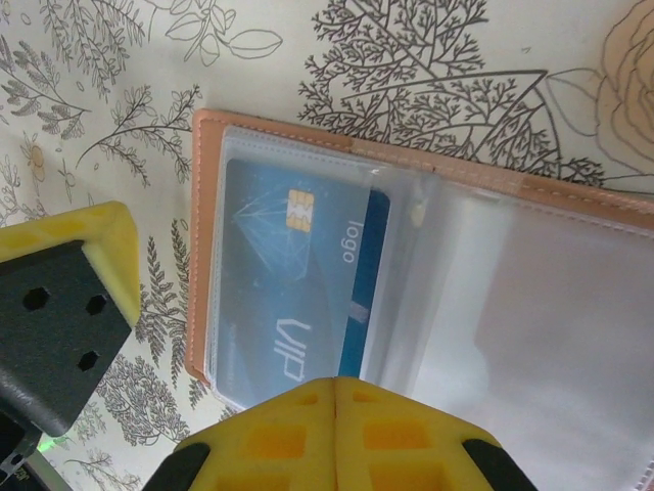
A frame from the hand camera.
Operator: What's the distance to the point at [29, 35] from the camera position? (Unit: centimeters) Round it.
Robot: 18 centimeters.
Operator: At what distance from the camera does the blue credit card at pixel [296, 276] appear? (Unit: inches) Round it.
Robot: 5 inches.
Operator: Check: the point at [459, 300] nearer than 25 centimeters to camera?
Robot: Yes.
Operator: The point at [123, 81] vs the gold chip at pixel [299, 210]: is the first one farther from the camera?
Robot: Yes.
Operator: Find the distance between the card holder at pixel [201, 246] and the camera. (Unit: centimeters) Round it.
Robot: 15 centimeters.
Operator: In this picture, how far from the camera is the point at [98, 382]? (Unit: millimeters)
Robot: 121 millimeters.
